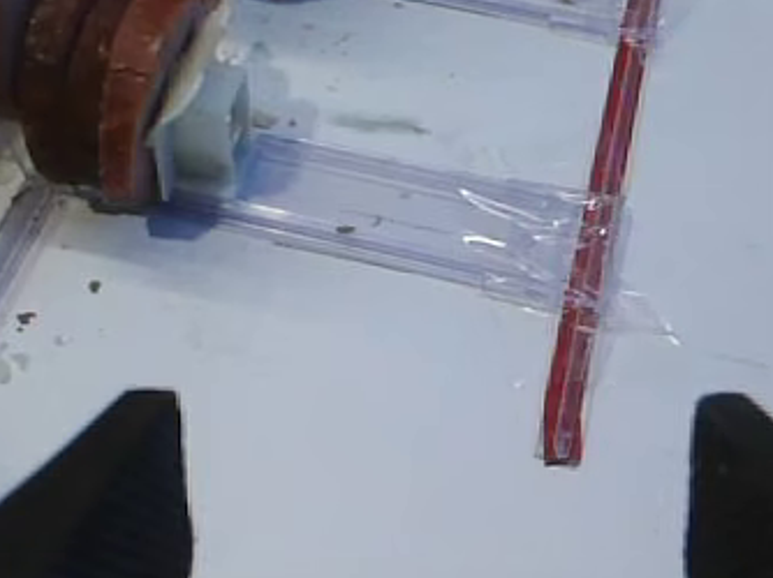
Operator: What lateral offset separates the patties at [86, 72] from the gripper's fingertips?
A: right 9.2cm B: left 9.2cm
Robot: B
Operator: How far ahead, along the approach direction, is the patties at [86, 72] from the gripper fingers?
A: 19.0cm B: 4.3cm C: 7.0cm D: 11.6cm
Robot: A
